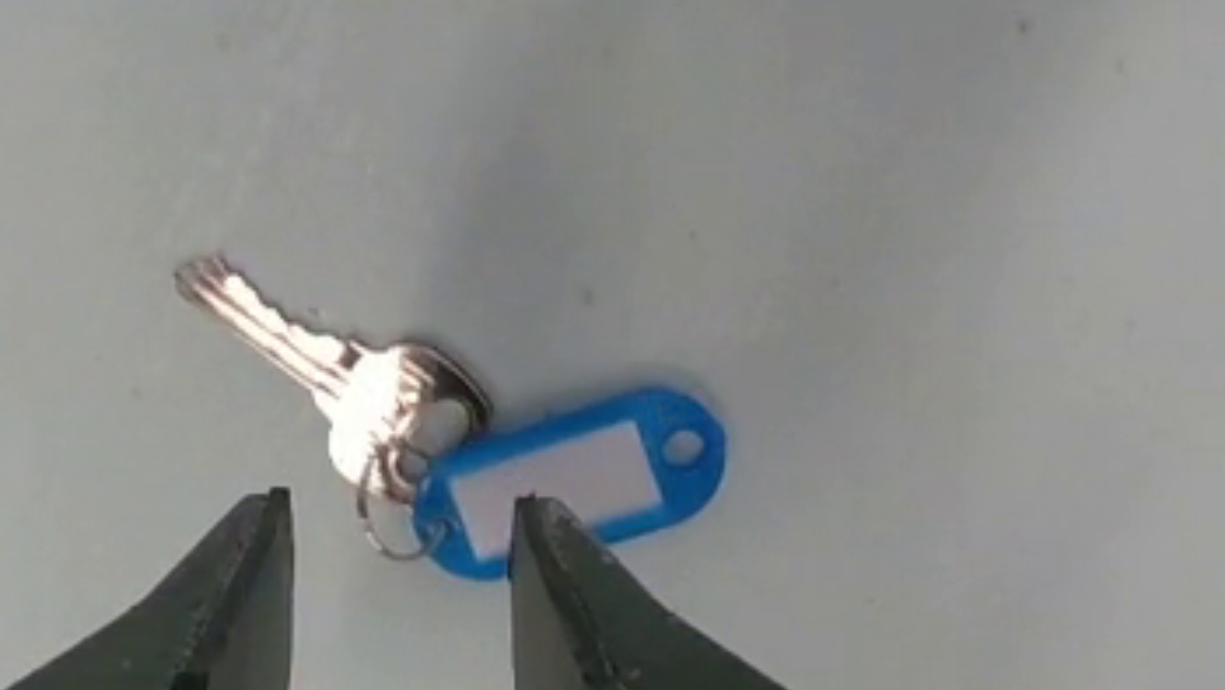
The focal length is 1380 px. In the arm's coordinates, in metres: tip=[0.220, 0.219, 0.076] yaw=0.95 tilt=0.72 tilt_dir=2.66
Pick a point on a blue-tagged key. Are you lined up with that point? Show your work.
Blue-tagged key: pixel (631, 464)
Spot straight below the gripper: (456, 405)
Gap right in the picture ≈ 0.027 m
Gap up in the picture ≈ -0.009 m
Picture right, in the arm's axes = (cos(yaw), sin(yaw)) = (cos(0.95), sin(0.95)) = (0.582, 0.813)
Picture up, in the arm's axes = (-sin(yaw), cos(yaw)) = (-0.813, 0.582)
Move = gap right × picture right + gap up × picture up = 0.027 × (0.582, 0.813) + (-0.009) × (-0.813, 0.582) = (0.023, 0.017) m
Target = tip + move = (0.220, 0.219) + (0.023, 0.017) = (0.243, 0.236) m
Length of the move = √(0.023² + 0.017²) = 0.029 m
Lined up (within 0.02 m)? 0.029 ≥ 0.02, so no
